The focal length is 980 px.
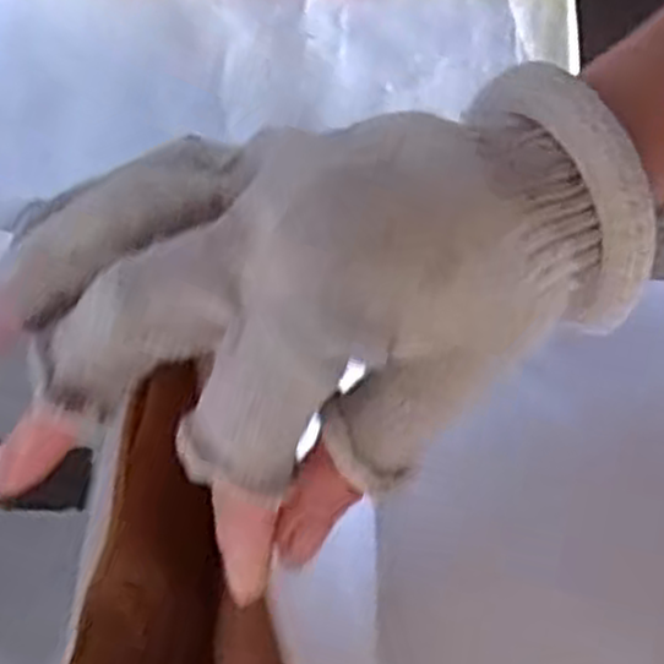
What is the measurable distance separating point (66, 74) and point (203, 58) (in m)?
0.066

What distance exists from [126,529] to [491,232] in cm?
14.1

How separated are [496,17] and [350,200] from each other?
0.305 meters

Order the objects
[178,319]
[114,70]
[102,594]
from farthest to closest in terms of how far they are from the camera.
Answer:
1. [114,70]
2. [102,594]
3. [178,319]

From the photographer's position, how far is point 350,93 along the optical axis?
0.488m

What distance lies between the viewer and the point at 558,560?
408mm

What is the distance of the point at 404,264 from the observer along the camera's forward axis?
0.731 feet

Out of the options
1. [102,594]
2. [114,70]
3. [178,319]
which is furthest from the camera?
[114,70]

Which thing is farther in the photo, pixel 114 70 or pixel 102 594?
pixel 114 70

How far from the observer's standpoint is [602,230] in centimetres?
23.8

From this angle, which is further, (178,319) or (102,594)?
(102,594)

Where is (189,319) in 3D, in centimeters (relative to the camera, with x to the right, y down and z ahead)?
(-3.2, -0.3, 23.4)

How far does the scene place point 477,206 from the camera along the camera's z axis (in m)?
0.230

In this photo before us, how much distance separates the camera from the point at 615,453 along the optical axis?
0.422 metres

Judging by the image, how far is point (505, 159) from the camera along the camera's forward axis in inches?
9.38

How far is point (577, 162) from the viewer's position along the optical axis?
0.770 ft

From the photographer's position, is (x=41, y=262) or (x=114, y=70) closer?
(x=41, y=262)

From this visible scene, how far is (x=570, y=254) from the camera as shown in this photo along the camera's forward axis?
0.766ft

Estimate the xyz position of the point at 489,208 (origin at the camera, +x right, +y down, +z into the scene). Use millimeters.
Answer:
(38, -30, 230)

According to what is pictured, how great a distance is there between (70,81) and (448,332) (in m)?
0.332

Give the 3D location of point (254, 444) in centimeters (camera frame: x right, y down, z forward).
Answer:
(-1.7, 2.5, 22.8)

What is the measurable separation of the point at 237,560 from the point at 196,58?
0.323m
